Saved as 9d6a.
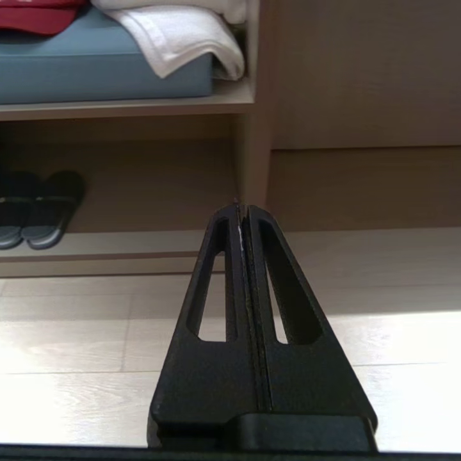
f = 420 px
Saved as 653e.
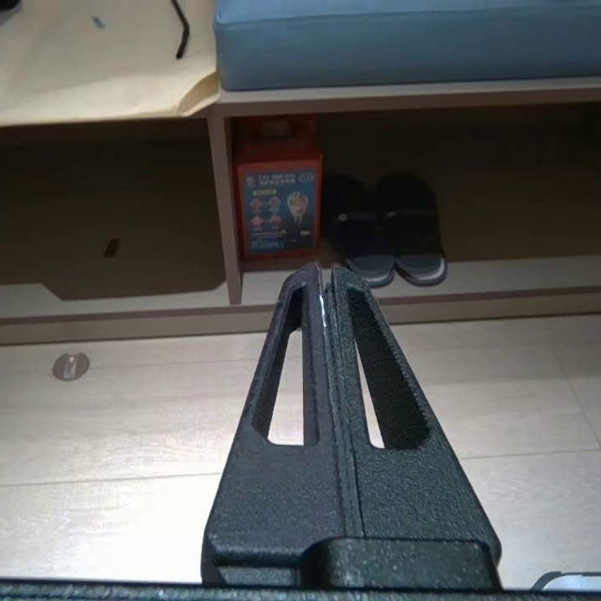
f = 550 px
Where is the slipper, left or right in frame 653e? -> right
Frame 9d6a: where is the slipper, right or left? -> left
